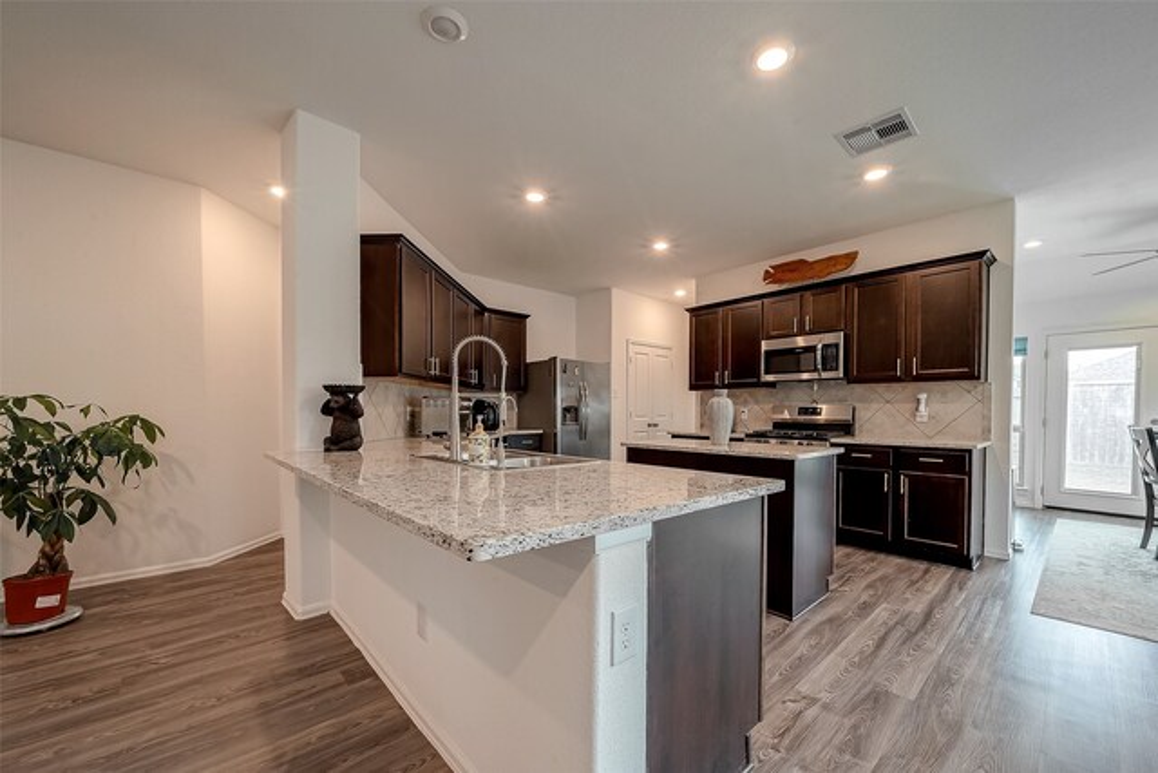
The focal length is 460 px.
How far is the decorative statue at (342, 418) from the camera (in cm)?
239.8
